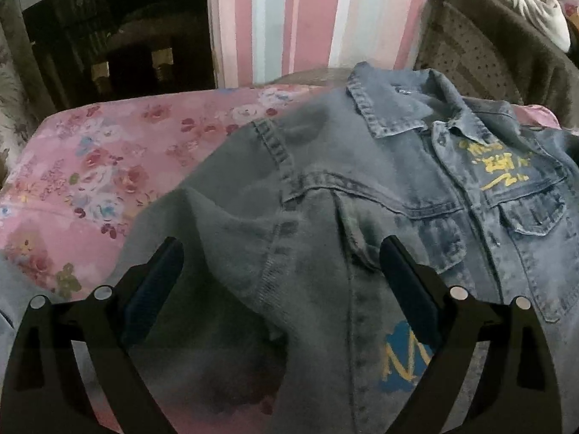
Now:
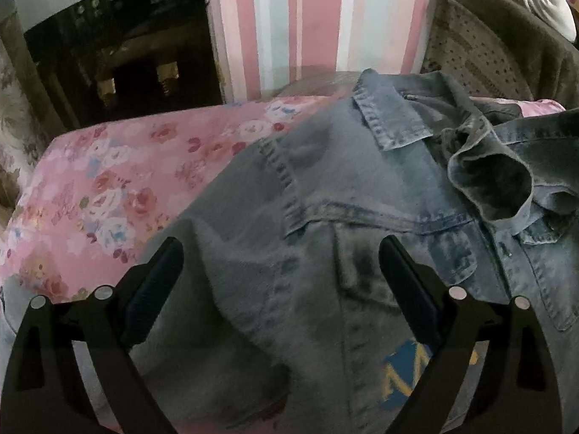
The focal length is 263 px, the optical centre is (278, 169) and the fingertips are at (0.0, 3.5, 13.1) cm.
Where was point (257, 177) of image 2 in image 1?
[251, 153]
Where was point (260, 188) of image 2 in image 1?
[255, 163]
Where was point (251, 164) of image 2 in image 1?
[246, 141]
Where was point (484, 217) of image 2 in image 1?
[472, 206]
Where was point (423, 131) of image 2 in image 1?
[414, 121]
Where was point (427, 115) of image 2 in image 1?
[418, 108]
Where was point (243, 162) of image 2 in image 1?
[237, 139]
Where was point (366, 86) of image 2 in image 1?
[360, 77]
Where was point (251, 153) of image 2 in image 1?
[245, 132]
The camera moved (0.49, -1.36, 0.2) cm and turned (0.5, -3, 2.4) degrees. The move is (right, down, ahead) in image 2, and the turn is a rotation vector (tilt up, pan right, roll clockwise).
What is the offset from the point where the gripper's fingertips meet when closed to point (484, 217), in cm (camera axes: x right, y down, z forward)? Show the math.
In image 1: (472, 206)
Lens distortion: too large to triangulate
Depth ≈ 15.8 cm
Right of the camera ≈ 16.2 cm
Down from the camera ≈ 3.8 cm
From the fingertips = (right, down, depth) - fingertips = (16.2, 3.8, 15.8) - (0.0, 3.5, 13.1) = (16.2, 0.3, 2.7) cm
Would closing now pinch that exact spot? no
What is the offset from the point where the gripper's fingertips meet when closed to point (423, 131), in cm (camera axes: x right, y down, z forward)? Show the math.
In image 1: (414, 121)
Lens distortion: too large to triangulate
Depth ≈ 22.1 cm
Right of the camera ≈ 13.8 cm
Down from the camera ≈ -3.6 cm
From the fingertips = (right, down, depth) - fingertips = (13.8, -3.6, 22.1) - (0.0, 3.5, 13.1) = (13.8, -7.1, 9.0) cm
Would closing now pinch that exact spot? no
